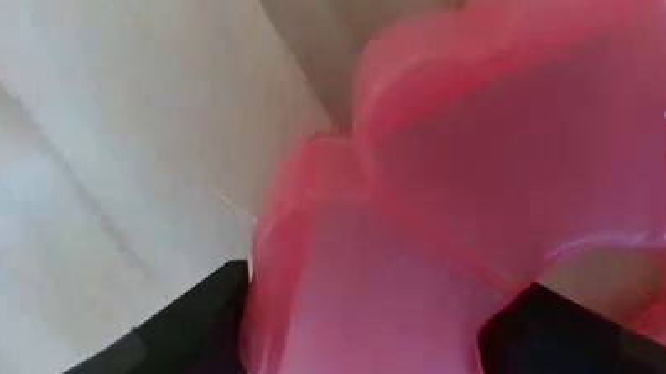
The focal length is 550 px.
Of the spot at pixel x=619, y=156 and the spot at pixel x=34, y=94, the more distant from the viewpoint is the spot at pixel x=34, y=94.
